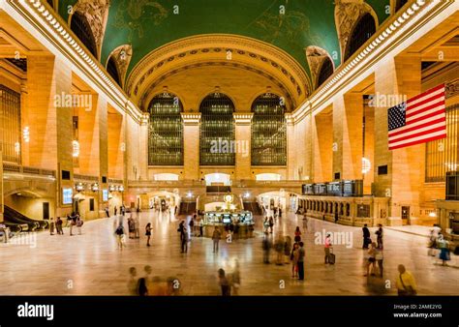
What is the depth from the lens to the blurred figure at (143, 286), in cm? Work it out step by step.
Edge pixels: (140, 277), (143, 296)
True size parallel to the image plane ≈ 32.5 cm
Size in the image = √((143 − 140)² + (296 − 277)²) = 19 px
Focal length ≈ 330 px
Depth = focal length × true size ÷ size in the image = 330 × 32.5 ÷ 19 = 564.5 cm
